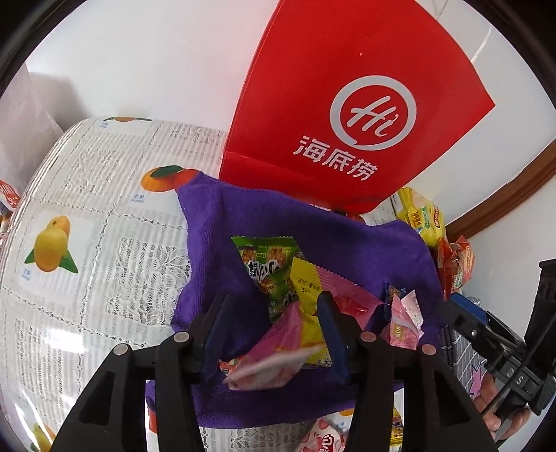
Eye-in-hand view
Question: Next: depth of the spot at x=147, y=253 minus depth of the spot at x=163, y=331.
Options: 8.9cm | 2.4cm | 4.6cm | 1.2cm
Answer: 2.4cm

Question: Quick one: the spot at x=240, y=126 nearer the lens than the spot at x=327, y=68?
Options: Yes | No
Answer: No

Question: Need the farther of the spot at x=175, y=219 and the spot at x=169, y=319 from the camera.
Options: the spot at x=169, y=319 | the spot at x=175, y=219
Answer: the spot at x=175, y=219

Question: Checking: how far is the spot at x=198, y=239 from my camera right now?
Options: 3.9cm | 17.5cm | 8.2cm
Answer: 17.5cm

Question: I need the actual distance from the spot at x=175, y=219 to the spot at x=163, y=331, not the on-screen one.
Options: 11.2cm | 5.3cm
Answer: 11.2cm

